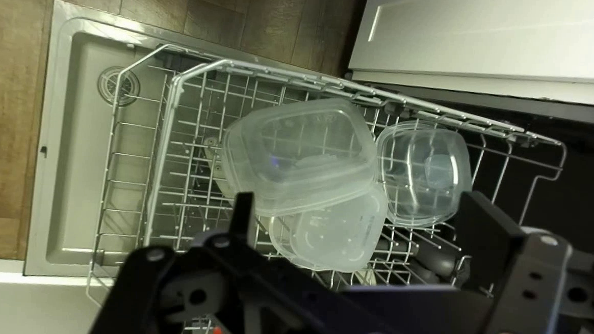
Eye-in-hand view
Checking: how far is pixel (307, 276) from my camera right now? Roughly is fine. ~4 inches.
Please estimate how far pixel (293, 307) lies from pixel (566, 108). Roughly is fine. ~22 inches.
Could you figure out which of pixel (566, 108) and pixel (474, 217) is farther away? Pixel (566, 108).
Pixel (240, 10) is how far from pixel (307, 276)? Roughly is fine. ~37 inches.
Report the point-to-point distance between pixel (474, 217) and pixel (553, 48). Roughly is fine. ~19 inches.
